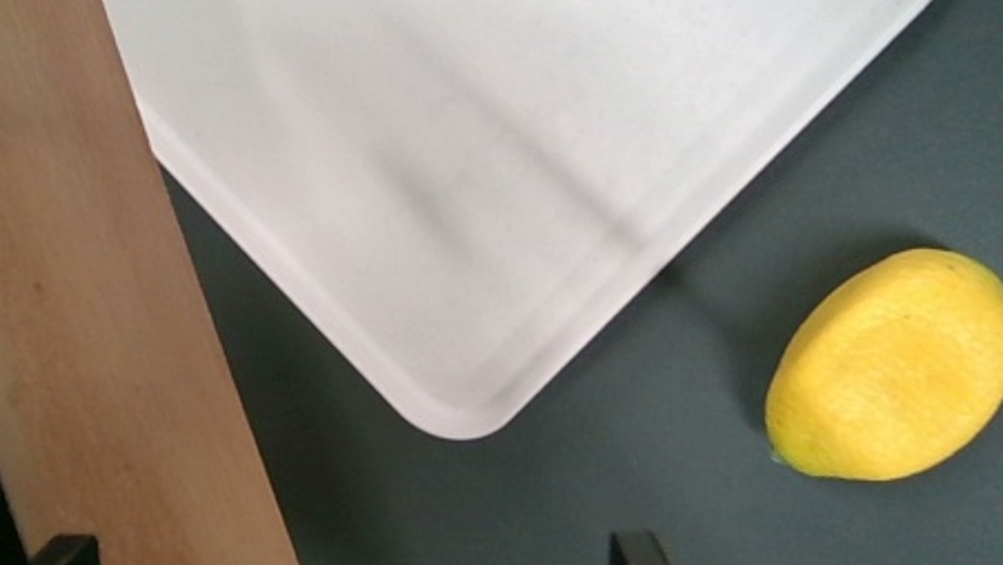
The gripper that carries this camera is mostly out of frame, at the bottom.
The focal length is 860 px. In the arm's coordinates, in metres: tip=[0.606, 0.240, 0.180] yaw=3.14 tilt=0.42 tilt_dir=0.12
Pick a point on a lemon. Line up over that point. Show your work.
Lemon: at (904, 363)
Where the gripper would land: (584, 304)
Offset right in the image ≈ 0.104 m
Offset up in the image ≈ -0.001 m
Image right, in the arm's axes = (cos(yaw), sin(yaw)) = (cos(3.14), sin(3.14)) = (-1.000, 0.002)
Image up, in the arm's axes = (-sin(yaw), cos(yaw)) = (-0.002, -1.000)
Move = offset right * image right + offset up * image up = 0.104 * (-1.000, 0.002) + (-0.001) * (-0.002, -1.000) = (-0.104, 0.001) m
New position = tip + move = (0.606, 0.240) + (-0.104, 0.001) = (0.502, 0.241) m
Distance to move = sqrt((-0.104)^2 + 0.001^2) = 0.104 m
Lined up to begin with (within 0.02 m)? 0.104 >= 0.02, so no
